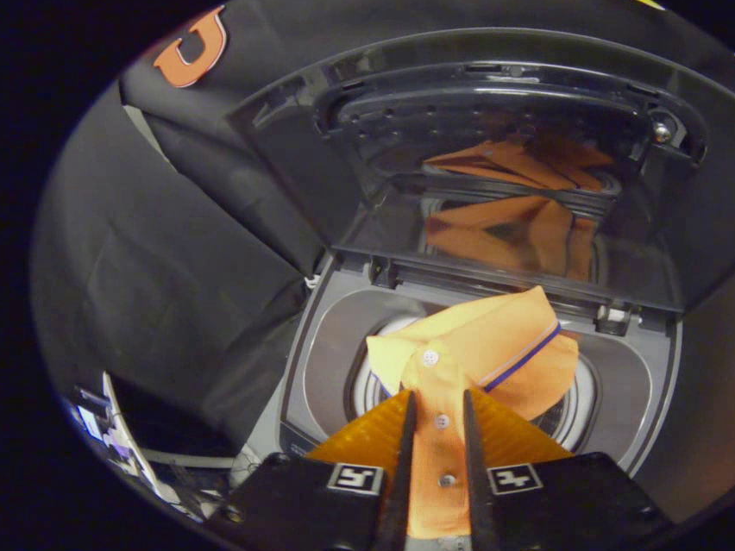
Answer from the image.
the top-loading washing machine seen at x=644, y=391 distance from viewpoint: 11.9 cm
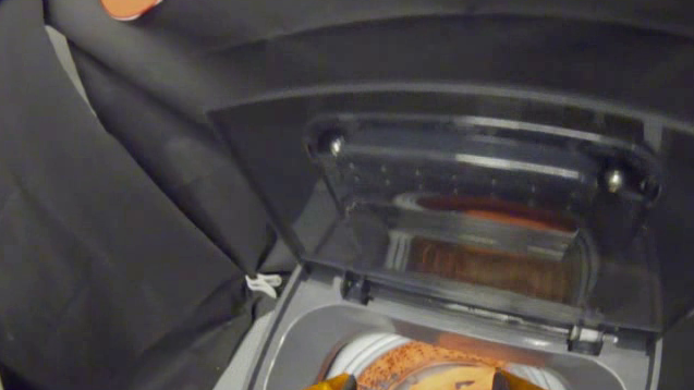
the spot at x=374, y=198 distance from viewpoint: 22.2 cm
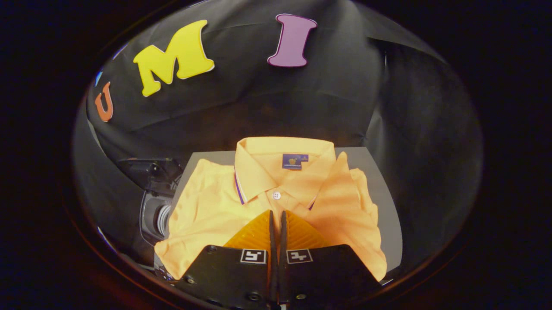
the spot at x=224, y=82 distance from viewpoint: 40.9 cm
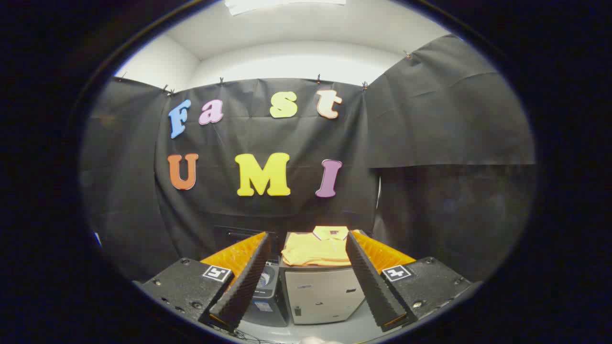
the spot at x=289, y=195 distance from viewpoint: 99.6 cm
